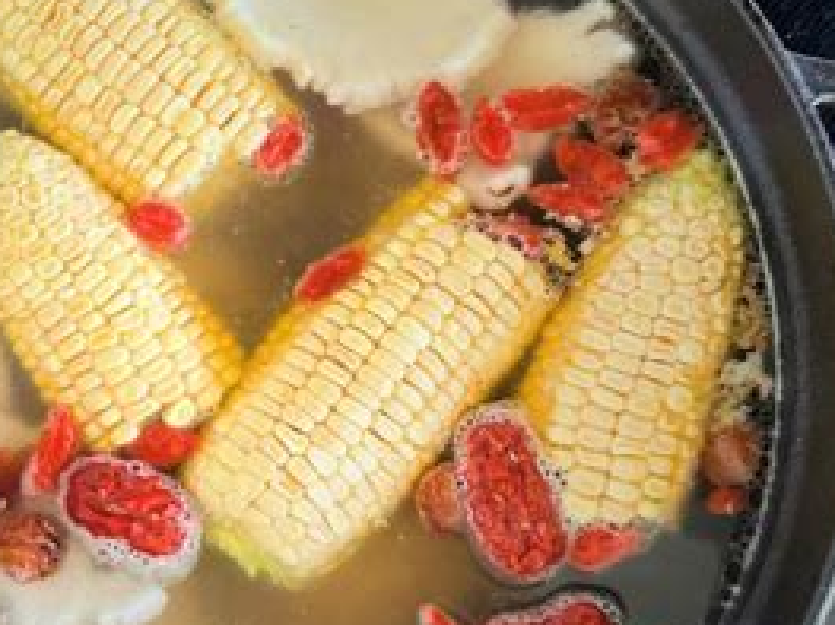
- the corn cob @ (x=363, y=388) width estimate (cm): 4.6
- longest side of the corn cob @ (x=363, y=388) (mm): 91
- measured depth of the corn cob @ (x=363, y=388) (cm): 63.2
